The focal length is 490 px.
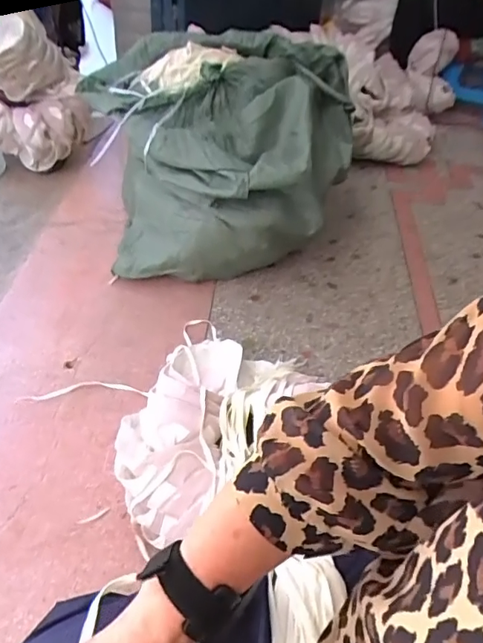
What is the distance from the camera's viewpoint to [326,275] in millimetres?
1388

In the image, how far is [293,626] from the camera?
37.5cm

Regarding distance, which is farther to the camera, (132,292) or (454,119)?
(454,119)

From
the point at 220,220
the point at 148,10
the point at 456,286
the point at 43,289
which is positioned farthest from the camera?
the point at 148,10

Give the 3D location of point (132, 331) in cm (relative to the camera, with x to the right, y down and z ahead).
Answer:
(-26.0, 2.4, 117.4)

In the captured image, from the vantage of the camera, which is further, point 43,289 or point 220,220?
point 43,289

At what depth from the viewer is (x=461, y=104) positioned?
2.36 metres

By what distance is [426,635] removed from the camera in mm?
216

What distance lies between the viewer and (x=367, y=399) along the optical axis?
0.29 m

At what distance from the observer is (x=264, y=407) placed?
0.90 meters

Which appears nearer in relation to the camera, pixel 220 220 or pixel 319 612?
pixel 319 612

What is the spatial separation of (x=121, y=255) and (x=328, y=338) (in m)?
0.56

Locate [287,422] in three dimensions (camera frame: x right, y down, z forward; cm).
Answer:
(3.0, 6.6, 31.7)

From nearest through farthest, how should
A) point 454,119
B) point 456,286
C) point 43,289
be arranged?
point 43,289
point 456,286
point 454,119

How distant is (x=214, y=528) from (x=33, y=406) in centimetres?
80.5

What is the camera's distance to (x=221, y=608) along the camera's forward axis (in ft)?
0.97

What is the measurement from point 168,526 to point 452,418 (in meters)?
0.60

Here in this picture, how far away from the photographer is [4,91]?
4.515 ft

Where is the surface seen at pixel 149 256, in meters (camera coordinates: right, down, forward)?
(-0.229, -0.162, 1.223)

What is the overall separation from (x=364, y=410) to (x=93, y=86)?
1.20m

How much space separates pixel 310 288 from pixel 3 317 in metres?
0.78

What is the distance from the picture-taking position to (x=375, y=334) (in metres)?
1.21

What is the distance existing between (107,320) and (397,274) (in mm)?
828
